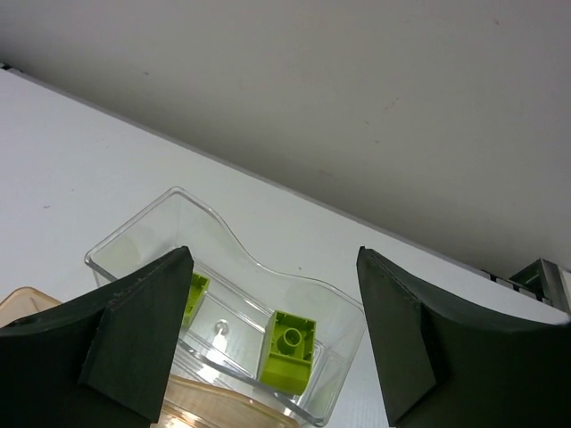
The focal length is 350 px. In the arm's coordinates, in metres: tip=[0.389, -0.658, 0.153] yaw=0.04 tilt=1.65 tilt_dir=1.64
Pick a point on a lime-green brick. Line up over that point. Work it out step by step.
Lime-green brick: pixel (286, 358)
Where the gripper would land: (230, 371)
Offset right in the picture ≈ 0.033 m
Offset up in the picture ≈ 0.004 m
Picture right, in the arm's axes = (cos(yaw), sin(yaw)) = (cos(0.04), sin(0.04)) = (0.999, 0.040)
Picture up, in the arm's axes = (-sin(yaw), cos(yaw)) = (-0.040, 0.999)
Move = offset right × picture right + offset up × picture up = 0.033 × (0.999, 0.040) + 0.004 × (-0.040, 0.999) = (0.033, 0.005) m
New position = tip + move = (0.389, -0.658) + (0.033, 0.005) = (0.422, -0.653) m
Distance to move = √(0.033² + 0.005²) = 0.033 m
Lined up before the move (within 0.02 m)? 0.033 ≥ 0.02, so no
